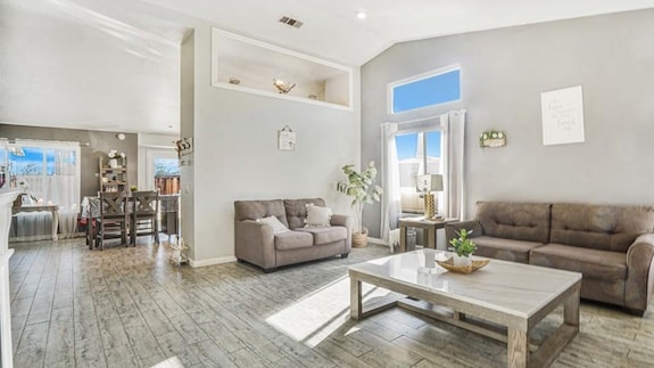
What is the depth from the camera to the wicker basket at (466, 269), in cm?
252.9
